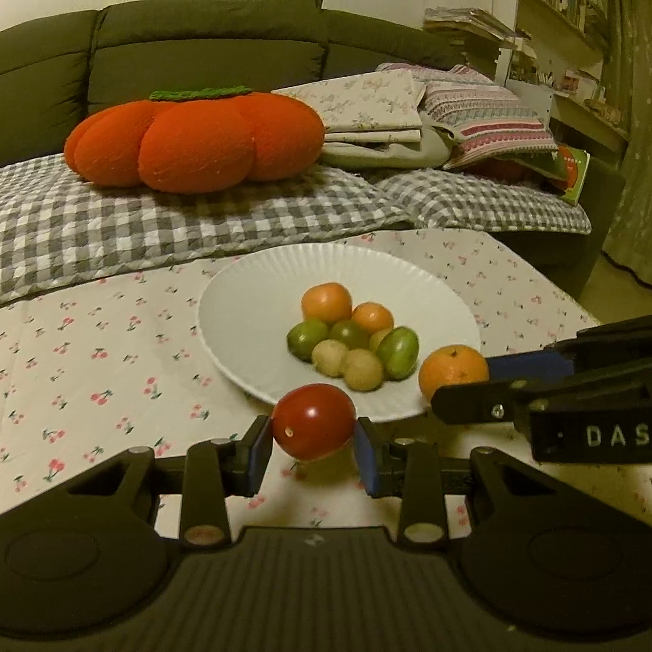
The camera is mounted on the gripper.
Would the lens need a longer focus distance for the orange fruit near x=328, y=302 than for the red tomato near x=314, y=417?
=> Yes
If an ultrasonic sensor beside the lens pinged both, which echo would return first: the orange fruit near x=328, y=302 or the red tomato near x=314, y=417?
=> The red tomato
